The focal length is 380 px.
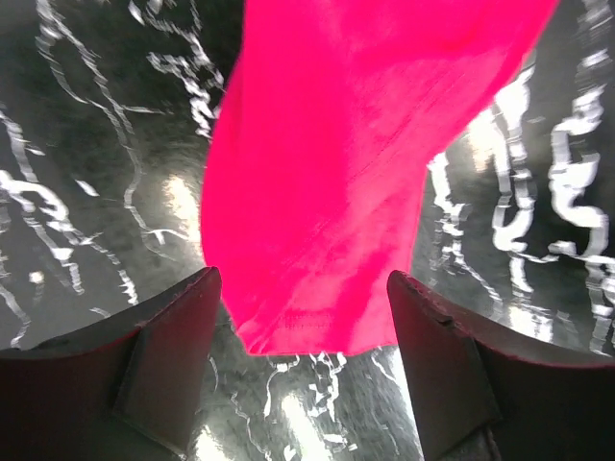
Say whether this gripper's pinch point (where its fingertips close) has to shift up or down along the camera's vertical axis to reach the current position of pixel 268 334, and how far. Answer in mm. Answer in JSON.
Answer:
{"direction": "down", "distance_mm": 38}

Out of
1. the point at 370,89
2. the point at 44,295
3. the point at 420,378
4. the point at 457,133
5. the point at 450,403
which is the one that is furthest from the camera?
the point at 44,295

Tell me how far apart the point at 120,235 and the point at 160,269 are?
27mm

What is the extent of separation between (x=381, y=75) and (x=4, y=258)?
0.689 feet

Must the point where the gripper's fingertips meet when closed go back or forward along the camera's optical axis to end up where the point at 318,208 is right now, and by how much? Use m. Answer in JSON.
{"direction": "forward", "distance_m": 0.036}

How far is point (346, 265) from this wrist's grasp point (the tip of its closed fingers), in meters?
0.06

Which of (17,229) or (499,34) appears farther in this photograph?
(17,229)

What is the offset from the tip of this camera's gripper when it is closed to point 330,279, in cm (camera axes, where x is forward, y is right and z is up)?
(5.9, 1.4, -0.6)

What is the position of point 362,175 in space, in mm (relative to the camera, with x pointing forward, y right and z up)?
(180, 26, 28)

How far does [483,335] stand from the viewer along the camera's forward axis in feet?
0.28

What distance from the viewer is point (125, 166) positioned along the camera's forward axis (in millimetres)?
185

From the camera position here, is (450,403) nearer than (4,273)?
Yes

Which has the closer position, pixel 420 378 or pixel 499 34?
pixel 420 378

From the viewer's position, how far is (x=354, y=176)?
0.588 ft

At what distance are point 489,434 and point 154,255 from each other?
179mm

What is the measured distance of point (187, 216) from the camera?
19.6cm

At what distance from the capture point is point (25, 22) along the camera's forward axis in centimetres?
16.2

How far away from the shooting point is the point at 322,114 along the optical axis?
16.2 cm

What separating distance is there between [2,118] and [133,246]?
0.08 meters

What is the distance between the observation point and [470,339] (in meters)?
0.08

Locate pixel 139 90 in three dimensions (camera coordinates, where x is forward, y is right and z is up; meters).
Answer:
(0.175, -0.080, 0.068)

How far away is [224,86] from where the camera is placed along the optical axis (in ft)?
0.58

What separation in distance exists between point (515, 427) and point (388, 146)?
13.5 centimetres

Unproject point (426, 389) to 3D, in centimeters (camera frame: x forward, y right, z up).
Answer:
(10.6, 3.3, -4.4)

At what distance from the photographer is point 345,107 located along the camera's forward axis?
0.530 feet

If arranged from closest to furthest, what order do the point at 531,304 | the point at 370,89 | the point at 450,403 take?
the point at 450,403 < the point at 370,89 < the point at 531,304

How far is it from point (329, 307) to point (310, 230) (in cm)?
5.1
